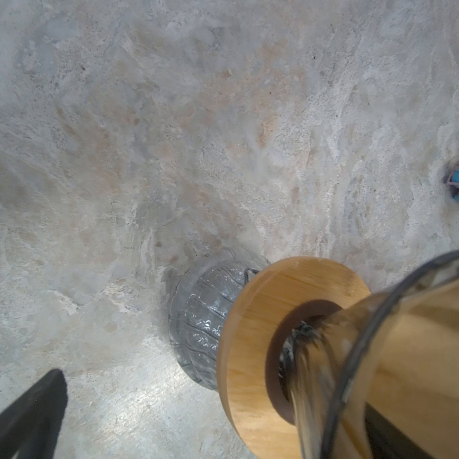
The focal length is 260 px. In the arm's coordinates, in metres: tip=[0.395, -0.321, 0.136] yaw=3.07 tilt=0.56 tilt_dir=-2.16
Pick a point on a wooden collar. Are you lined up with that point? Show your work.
Wooden collar: pixel (252, 318)
Spot straight below the gripper: (145, 302)
Error right in the image ≈ 0.035 m
Error up in the image ≈ 0.015 m (as if seen from straight overhead; perspective puts the point's pixel below the landing spot)
Image right, in the arm's axes = (cos(yaw), sin(yaw)) = (cos(3.07), sin(3.07)) = (-0.997, 0.072)
Image up, in the arm's axes = (-sin(yaw), cos(yaw)) = (-0.072, -0.997)
Move = error right × image right + error up × image up = 0.035 × (-0.997, 0.072) + 0.015 × (-0.072, -0.997) = (-0.036, -0.012) m
Target = tip + move = (0.395, -0.321) + (-0.036, -0.012) = (0.359, -0.333) m
Distance to move = √((-0.036)² + (-0.012)²) = 0.038 m
Lined up (within 0.02 m)? 0.038 ≥ 0.02, so no
